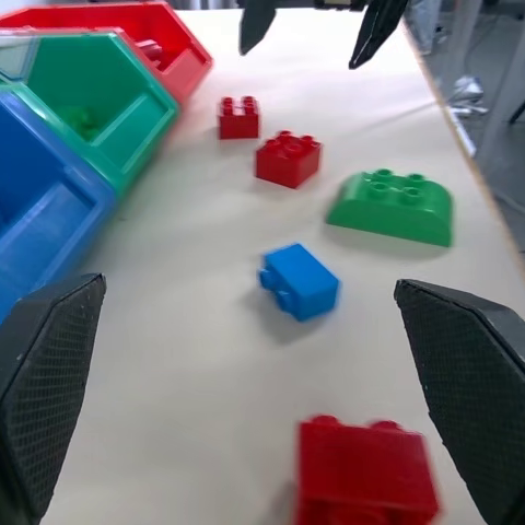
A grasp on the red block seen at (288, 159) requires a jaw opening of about 1.6 inches.
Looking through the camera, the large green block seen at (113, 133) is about 9.3 inches away.
